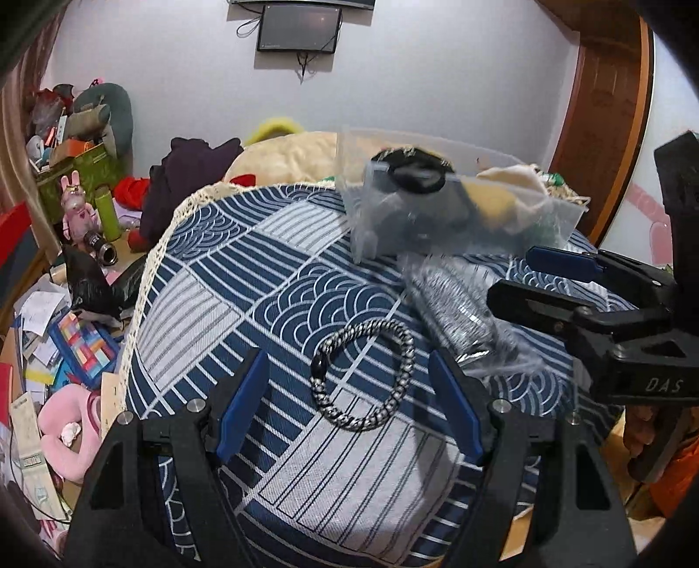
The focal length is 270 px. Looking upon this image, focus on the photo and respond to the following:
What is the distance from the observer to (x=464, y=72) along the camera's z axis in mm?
1176

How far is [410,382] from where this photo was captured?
13.6 cm

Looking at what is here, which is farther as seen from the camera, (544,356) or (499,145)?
(499,145)

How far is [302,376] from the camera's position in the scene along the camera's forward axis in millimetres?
134

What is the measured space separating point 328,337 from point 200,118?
5.058 ft

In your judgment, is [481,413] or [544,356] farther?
[544,356]

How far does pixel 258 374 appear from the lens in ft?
0.325

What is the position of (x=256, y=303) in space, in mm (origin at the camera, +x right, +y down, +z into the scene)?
(-60, 14, 166)

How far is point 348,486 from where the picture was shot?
0.304ft

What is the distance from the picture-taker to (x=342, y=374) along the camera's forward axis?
13.8cm

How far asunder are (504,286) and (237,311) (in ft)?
0.496

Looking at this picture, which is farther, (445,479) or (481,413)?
(445,479)

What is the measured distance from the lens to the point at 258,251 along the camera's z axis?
0.206 m

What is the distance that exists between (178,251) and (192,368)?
125 mm

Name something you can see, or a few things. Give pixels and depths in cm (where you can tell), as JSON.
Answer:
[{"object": "clear plastic bin", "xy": [441, 209]}, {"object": "black-and-white braided bracelet", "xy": [365, 375]}, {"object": "black band", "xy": [415, 172]}, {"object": "blue patterned table", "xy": [245, 279], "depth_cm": 18.2}]

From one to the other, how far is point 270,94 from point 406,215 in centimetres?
140.9

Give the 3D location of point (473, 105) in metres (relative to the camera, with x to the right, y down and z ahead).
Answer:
(0.811, -1.158, 1.345)

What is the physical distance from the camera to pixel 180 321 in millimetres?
147
